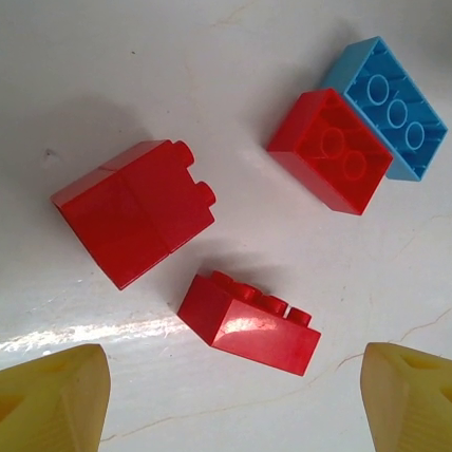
On which side should I place a label so it sits over the blue lego at <366, 74>, right or left?
Right.
If the blue lego at <366, 74> is the target, which direction of camera turn would correct the aim, left or right?
Right.
